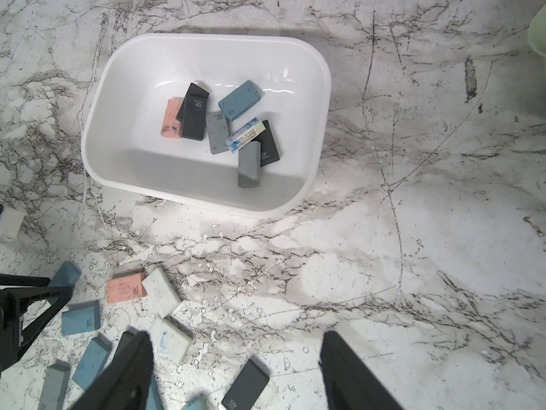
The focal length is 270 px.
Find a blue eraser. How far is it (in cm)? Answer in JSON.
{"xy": [244, 97], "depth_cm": 31.1}
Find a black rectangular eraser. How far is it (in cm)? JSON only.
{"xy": [252, 380], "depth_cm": 25.7}
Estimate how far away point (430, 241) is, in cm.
25.3
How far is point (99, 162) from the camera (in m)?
0.295
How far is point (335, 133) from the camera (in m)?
0.295
